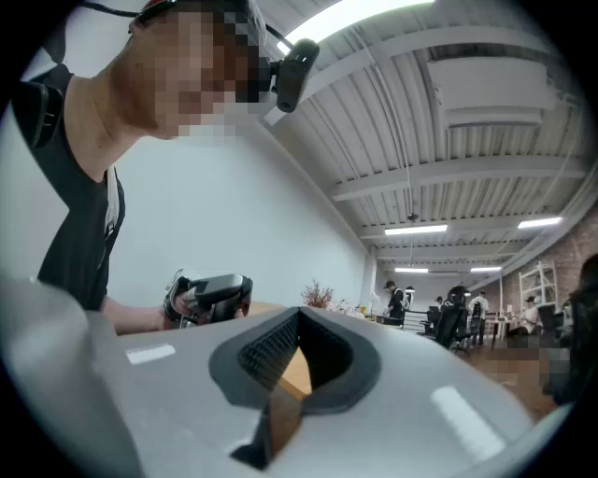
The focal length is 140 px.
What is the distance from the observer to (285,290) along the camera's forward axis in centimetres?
185.0

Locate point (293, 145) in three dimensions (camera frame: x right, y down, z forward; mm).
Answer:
(-105, -1406, 1881)

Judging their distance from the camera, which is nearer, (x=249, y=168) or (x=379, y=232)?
(x=249, y=168)

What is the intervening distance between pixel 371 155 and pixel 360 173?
41.1 cm

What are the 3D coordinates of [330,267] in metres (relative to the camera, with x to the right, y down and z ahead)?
(0.578, 0.562, 2.707)

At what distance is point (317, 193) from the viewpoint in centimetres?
243.6

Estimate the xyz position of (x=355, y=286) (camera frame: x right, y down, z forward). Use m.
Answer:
(1.536, 1.330, 3.711)

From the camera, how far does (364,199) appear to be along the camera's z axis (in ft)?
9.095

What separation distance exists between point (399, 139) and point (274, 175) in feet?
5.897

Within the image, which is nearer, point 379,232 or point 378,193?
point 378,193

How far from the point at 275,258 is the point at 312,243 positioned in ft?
2.549

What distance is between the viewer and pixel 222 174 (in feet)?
4.133

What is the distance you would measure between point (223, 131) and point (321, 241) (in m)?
2.161

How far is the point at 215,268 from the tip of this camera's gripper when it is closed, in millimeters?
1385

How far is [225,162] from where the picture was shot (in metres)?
1.273

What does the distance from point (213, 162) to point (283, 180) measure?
0.934m

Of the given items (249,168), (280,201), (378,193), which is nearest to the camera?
(249,168)

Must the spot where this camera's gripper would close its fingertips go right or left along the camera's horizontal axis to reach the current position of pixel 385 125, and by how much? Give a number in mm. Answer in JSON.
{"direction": "right", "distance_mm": 1097}

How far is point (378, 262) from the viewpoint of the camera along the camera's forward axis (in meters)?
4.813

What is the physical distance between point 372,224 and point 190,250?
3.878 meters

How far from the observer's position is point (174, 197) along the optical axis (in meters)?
0.940

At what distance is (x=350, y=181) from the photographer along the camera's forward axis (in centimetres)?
241.9

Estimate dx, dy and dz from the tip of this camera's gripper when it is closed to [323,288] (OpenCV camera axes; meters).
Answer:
(0.433, 0.864, 2.423)

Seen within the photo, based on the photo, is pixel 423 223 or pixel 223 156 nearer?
pixel 223 156

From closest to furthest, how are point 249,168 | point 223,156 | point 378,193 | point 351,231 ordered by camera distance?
1. point 223,156
2. point 249,168
3. point 378,193
4. point 351,231

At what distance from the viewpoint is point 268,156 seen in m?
1.675

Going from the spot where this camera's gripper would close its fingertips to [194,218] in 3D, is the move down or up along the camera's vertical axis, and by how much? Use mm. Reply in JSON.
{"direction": "up", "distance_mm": 233}
